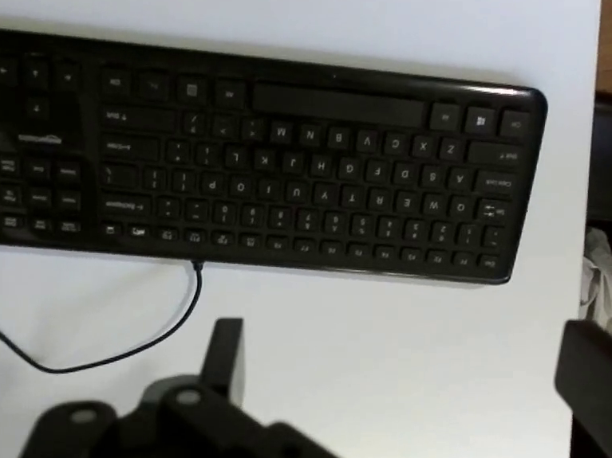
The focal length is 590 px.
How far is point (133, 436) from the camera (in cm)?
11.1
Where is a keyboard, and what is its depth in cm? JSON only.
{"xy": [188, 149], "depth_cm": 38.2}
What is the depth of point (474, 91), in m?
0.380
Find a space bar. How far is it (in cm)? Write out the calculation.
Pixel: (340, 107)
Endpoints: (253, 95), (424, 115)
Size in pixels = sqrt((424 - 253)^2 + (115 - 95)^2) = 172 px
True size ≈ 11.1 cm
Distance = focal length * true size / size in pixels = 590 * 11.1 / 172 = 38.1 cm
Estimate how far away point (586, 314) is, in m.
0.654
